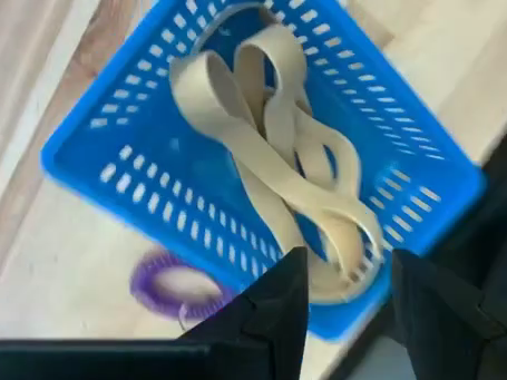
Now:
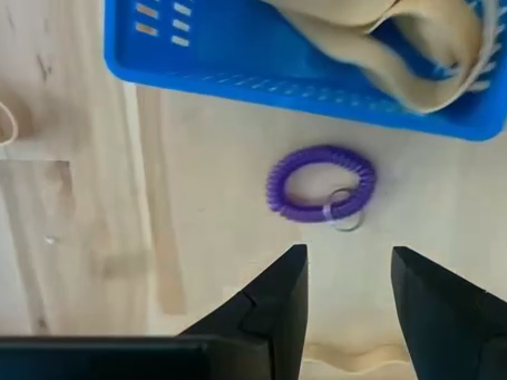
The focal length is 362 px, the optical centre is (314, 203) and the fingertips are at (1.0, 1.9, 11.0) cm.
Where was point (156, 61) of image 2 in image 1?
[88, 167]
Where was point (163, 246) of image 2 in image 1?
out of view
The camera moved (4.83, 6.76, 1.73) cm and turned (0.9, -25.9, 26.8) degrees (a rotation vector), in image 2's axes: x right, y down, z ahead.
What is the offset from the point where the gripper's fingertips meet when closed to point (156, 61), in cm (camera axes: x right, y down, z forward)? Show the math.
Match in image 1: (88, 167)
Lens distortion: small
Without the rotation = (88, 167) rotated by (-0.9, 25.9, -26.8) degrees = (278, 233)
Disparity in y = 233 − 61 = 172 px
Pixels from centre = 233 − 203 = 30 px
Depth = (focal length × move down − pixels from centre × move ahead) / disparity = (362 × 6.76 − 30 × 1.73) / 172 = (2447.12 − 51.9) / 172 = 2395.22 / 172 = 13.9 cm
Right of the camera = (x − centre x) × depth / focal length = (156 − 314) × 13.9 / 362 = -6.1 cm
Down from the camera = (y − centre y) × depth / focal length = (61 − 203) × 13.9 / 362 = -5.5 cm
Offset = (right, down, depth) − fingertips = (-6.1, -5.5, 13.9) − (1.0, 1.9, 11.0) = (-7.1, -7.4, 2.9) cm
Is that point where the fingertips would close? no
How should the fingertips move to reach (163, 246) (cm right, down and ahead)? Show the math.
Match in image 1: out of view, so can't triangulate
Depth by eye ≈ 21.6 cm
Right of the camera = (x − centre x) × depth / focal length = (163 − 314) × 21.6 / 362 = -9.0 cm
Down from the camera = (y − centre y) × depth / focal length = (246 − 203) × 21.6 / 362 = 2.6 cm
Offset = (right, down, depth) − fingertips = (-9.0, 2.6, 21.6) − (1.0, 1.9, 11.0) = (-10.0, 0.7, 10.6) cm
Is that point where the fingertips would close? no
